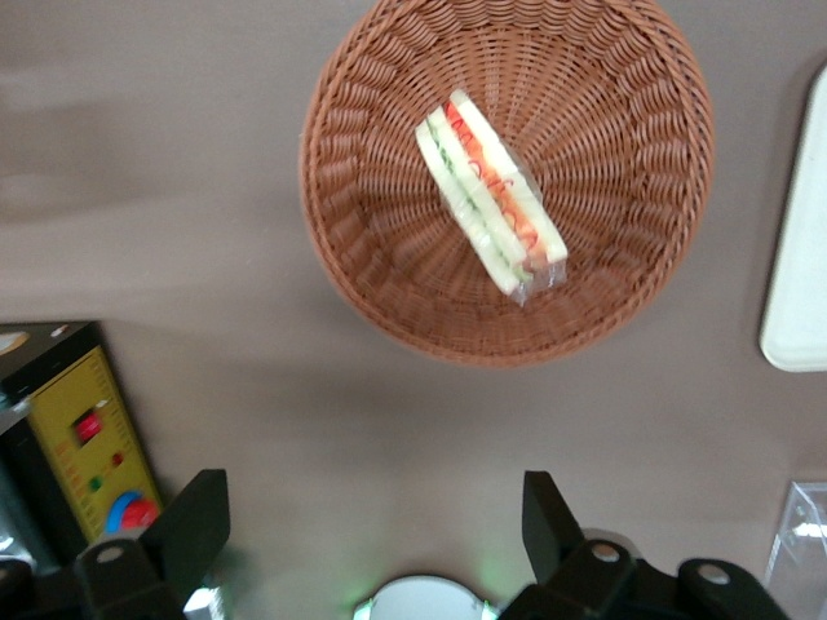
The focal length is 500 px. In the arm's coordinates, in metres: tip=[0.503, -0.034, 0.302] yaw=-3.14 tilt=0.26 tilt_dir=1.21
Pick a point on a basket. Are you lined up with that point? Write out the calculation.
Basket: pixel (388, 257)
Going straight down, the gripper lands at: (431, 244)
Gap right in the image: about -0.037 m
Gap up in the image: about -0.013 m
Image right, in the arm's axes = (cos(yaw), sin(yaw)) = (cos(-3.14), sin(-3.14)) = (-1.000, -0.002)
Image up, in the arm's axes = (-sin(yaw), cos(yaw)) = (0.002, -1.000)
Move = gap right * image right + gap up * image up = -0.037 * (-1.000, -0.002) + (-0.013) * (0.002, -1.000) = (0.037, 0.013) m
Target = tip + move = (0.503, -0.034) + (0.037, 0.013) = (0.540, -0.021) m
Distance to move = sqrt(0.037^2 + 0.013^2) = 0.039 m
Lined up (within 0.02 m)? 0.039 >= 0.02, so no
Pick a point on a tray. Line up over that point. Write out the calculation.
Tray: pixel (796, 257)
Going straight down, the gripper lands at: (431, 244)
Gap right in the image: about 0.305 m
Gap up in the image: about -0.009 m
Image right, in the arm's axes = (cos(yaw), sin(yaw)) = (cos(-3.14), sin(-3.14)) = (-1.000, -0.002)
Image up, in the arm's axes = (-sin(yaw), cos(yaw)) = (0.002, -1.000)
Move = gap right * image right + gap up * image up = 0.305 * (-1.000, -0.002) + (-0.009) * (0.002, -1.000) = (-0.305, 0.008) m
Target = tip + move = (0.503, -0.034) + (-0.305, 0.008) = (0.198, -0.026) m
Distance to move = sqrt((-0.305)^2 + 0.008^2) = 0.305 m
Lined up before the move (within 0.02 m)? 0.305 >= 0.02, so no
